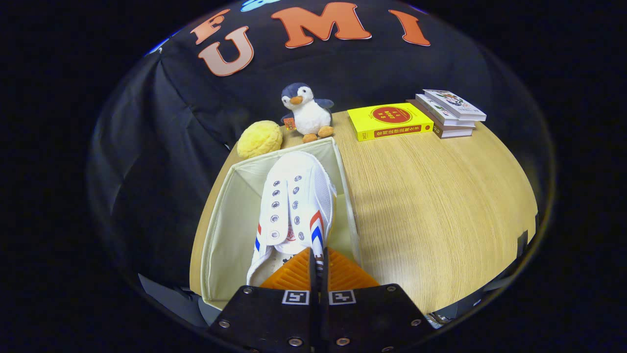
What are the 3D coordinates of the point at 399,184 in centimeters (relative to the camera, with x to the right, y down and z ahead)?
(18.2, 0.3, 33.2)

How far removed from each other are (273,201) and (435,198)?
0.323 metres

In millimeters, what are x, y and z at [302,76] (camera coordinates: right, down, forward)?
(-73, -549, 569)

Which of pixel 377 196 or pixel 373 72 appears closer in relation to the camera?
pixel 377 196

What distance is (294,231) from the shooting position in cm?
14.4

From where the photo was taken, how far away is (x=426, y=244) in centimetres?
23.1

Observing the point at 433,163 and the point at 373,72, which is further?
the point at 373,72

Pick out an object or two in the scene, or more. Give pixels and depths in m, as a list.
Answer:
- white shoe (294, 206): 0.155 m
- open storage box (230, 215): 0.225 m

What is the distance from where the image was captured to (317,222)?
13.7 cm

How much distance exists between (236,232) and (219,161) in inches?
34.48

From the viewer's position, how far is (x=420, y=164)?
1.134 feet

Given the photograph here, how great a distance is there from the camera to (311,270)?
98 mm

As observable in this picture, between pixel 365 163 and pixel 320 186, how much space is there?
27.8cm

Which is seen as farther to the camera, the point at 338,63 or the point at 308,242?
the point at 338,63

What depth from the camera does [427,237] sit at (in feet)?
0.782

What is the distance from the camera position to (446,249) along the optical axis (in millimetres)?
208

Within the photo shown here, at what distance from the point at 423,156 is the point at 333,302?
1.423 feet

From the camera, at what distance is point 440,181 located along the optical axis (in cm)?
30.0
